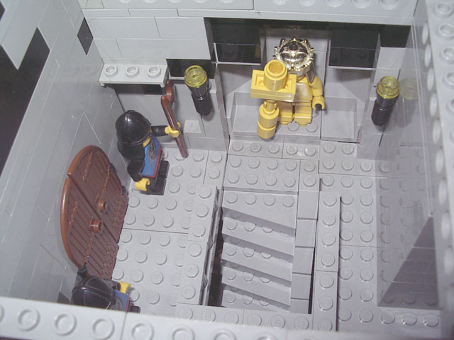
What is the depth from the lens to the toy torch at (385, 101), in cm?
16.9
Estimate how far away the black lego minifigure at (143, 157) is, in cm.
19.7
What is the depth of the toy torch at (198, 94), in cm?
17.7
